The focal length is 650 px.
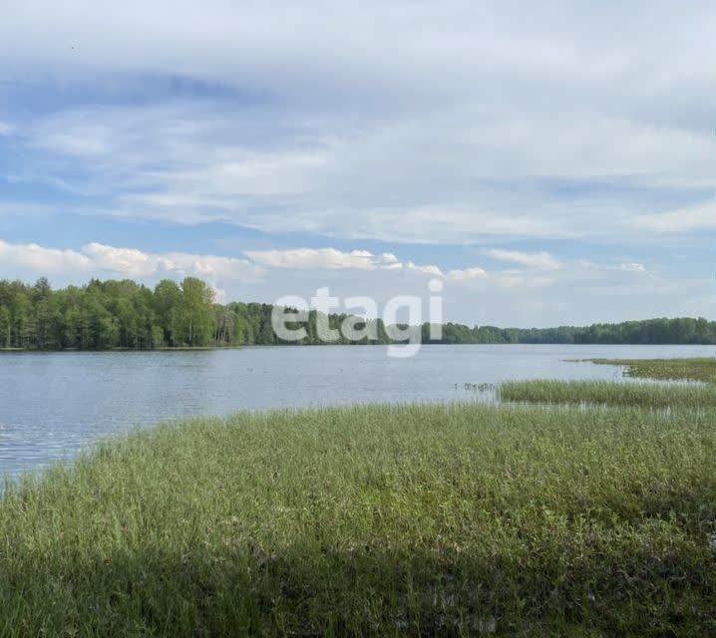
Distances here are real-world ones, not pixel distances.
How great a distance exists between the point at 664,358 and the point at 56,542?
75238mm

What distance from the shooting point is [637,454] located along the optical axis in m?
12.7

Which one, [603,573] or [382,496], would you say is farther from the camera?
[382,496]

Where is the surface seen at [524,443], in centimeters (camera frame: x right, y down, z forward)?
(380, 284, 1489)

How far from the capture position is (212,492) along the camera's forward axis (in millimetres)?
10586

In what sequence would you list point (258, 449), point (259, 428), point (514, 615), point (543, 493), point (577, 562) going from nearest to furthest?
point (514, 615)
point (577, 562)
point (543, 493)
point (258, 449)
point (259, 428)

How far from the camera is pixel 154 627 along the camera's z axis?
5875 mm

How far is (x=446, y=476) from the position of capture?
11.7m

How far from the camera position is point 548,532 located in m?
8.19

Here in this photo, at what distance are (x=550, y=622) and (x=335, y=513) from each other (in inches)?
148

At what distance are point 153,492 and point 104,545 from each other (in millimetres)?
2467

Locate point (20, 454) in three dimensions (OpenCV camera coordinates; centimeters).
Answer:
(-917, 367, 1769)

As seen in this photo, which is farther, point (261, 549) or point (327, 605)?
point (261, 549)

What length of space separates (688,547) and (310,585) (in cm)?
438

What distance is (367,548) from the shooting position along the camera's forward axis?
7.86 meters

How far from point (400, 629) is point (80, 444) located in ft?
52.2

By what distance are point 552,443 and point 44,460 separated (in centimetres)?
1269

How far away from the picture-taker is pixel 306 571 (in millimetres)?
7070

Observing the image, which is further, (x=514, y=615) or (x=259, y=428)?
(x=259, y=428)

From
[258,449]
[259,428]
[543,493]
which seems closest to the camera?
[543,493]

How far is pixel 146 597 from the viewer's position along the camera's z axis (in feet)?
21.7

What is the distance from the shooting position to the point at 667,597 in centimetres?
629

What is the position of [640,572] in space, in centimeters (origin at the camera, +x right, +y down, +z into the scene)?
(306, 274, 704)
